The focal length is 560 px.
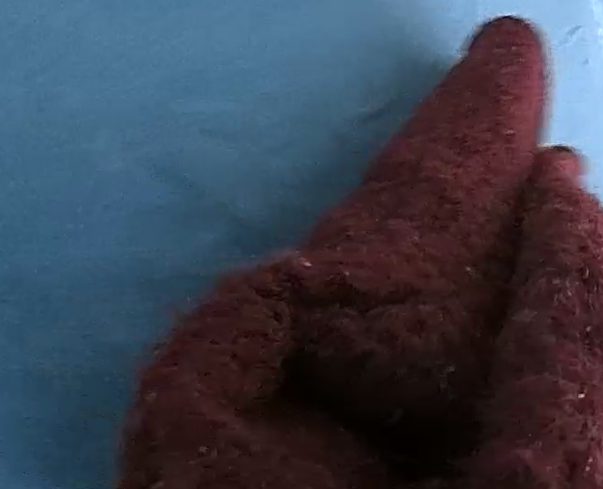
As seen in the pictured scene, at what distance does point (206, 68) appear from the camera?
16.7cm

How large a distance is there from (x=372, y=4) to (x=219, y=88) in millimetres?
96

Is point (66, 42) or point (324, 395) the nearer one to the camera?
point (324, 395)

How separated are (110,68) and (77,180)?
3.2 centimetres

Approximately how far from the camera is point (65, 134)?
134 mm

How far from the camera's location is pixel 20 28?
125 mm

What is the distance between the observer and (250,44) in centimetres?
18.0

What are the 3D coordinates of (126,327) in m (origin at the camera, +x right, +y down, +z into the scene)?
(-0.046, 0.021, 0.140)

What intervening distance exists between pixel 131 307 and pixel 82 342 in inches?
0.65

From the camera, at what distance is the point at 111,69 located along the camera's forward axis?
5.68 inches

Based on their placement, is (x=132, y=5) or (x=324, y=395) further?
(x=132, y=5)

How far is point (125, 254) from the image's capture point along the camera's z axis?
143mm

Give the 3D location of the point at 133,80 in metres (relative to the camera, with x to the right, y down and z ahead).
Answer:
(-0.049, -0.044, 0.149)

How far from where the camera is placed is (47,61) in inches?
5.14

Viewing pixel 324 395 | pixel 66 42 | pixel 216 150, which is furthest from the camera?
pixel 216 150

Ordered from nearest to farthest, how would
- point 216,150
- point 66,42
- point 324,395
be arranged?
point 324,395 → point 66,42 → point 216,150

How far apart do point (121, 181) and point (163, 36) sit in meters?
0.045

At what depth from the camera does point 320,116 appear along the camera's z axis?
19.8 cm

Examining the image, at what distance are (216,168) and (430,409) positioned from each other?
10.1 cm

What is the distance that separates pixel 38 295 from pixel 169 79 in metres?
0.071

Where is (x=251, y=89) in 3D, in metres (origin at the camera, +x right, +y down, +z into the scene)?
(-0.017, -0.049, 0.179)

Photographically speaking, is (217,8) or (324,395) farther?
(217,8)

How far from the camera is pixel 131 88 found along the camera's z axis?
149 millimetres
